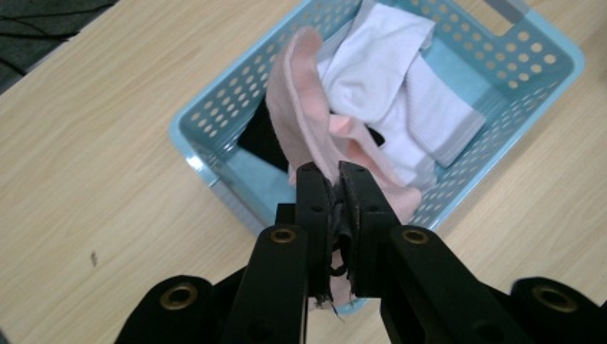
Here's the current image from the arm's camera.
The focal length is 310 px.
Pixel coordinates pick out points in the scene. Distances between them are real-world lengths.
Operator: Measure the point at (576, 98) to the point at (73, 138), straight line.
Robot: 0.559 meters
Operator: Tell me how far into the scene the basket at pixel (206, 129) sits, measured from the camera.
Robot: 0.300 meters
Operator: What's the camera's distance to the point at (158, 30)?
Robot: 0.361 meters
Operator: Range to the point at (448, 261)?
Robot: 0.064 meters
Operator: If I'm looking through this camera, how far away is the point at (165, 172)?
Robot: 0.334 meters
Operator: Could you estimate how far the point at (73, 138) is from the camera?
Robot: 0.341 meters
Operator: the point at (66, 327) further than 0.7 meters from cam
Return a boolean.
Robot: false
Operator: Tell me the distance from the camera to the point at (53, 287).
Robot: 0.317 meters
